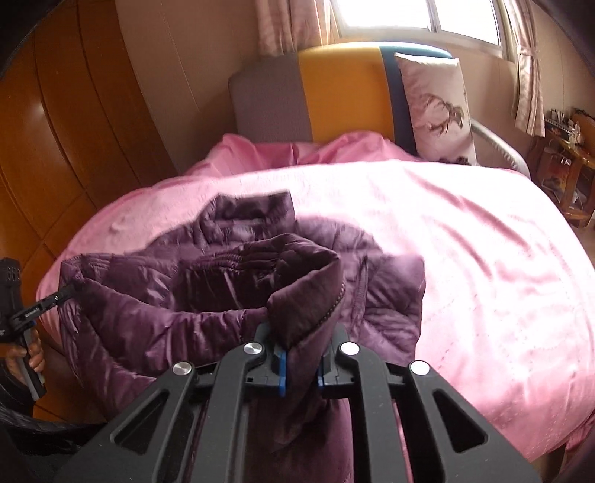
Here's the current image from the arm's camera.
* **pixel (355, 69) z-depth (inches):** 30.1
* **pixel (200, 151) depth from viewpoint (inches):** 57.2
* **sensor-to-pixel (239, 156) distance (inches):** 38.8
